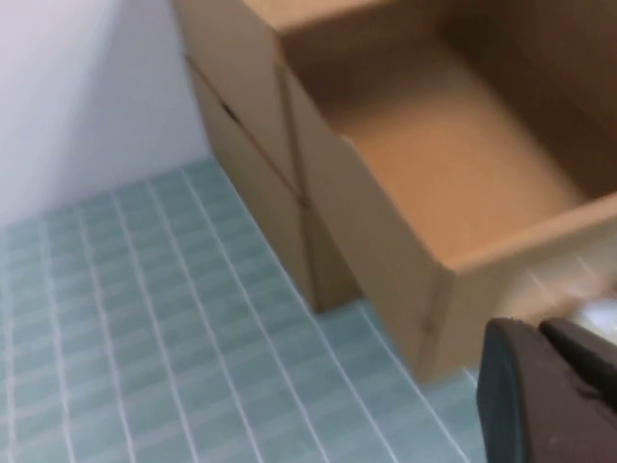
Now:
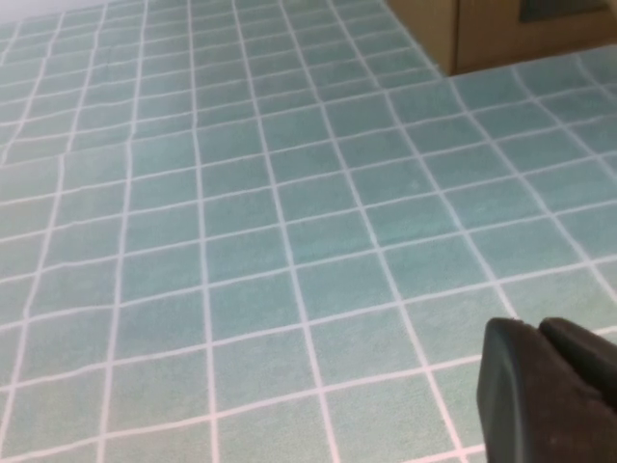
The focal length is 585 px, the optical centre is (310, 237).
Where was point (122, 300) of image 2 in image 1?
out of view
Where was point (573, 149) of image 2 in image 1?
[410, 393]
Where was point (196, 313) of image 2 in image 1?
out of view
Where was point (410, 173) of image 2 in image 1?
[299, 429]
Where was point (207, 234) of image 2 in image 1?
out of view
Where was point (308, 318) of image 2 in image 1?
out of view
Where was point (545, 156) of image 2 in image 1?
[392, 402]
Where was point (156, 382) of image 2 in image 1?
out of view
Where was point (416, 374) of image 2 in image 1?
out of view
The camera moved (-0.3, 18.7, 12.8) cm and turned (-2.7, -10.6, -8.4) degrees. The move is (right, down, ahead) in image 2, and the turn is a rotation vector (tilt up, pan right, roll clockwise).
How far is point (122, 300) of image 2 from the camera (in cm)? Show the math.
In image 1: out of view, so can't triangulate
Estimated depth ~ 33.2 cm
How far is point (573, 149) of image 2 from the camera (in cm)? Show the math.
In image 1: (410, 393)
Lens distortion: small
With the camera's turn undone = (410, 393) rotated by (2.7, 10.6, 8.4) degrees = (501, 392)
Disparity in y = 392 - 149 = 243 px
Pixels from centre = 392 - 237 = 155 px
Depth = (focal length * move down - pixels from centre * move ahead) / disparity = (585 * 18.7 - 155 * 12.8) / 243 = (10939.5 - 1984) / 243 = 8955.5 / 243 = 36.9 cm
